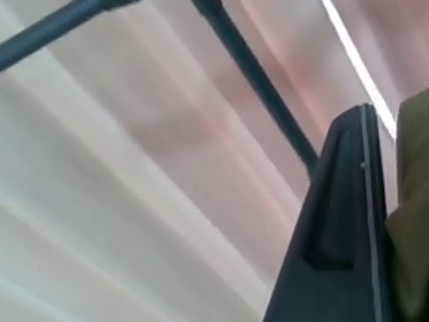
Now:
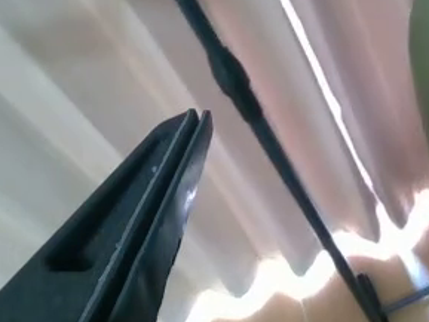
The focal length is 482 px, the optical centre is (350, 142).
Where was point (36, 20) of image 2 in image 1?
[150, 119]
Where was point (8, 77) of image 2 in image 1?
[126, 168]
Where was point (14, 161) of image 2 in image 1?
[129, 237]
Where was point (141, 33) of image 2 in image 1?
[239, 123]
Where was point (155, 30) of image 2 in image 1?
[251, 119]
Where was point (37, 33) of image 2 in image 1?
[151, 130]
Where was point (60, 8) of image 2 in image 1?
[169, 107]
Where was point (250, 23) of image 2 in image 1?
[337, 106]
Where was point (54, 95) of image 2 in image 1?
[164, 181]
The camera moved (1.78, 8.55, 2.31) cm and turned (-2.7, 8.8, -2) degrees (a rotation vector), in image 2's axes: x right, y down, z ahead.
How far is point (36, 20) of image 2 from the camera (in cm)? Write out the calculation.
Match in image 1: (150, 119)
Lens distortion: too large to triangulate
Depth ≈ 63.8 cm
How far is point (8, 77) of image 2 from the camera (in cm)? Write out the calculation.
Match in image 1: (126, 168)
Lens distortion: too large to triangulate
Depth ≈ 67.1 cm
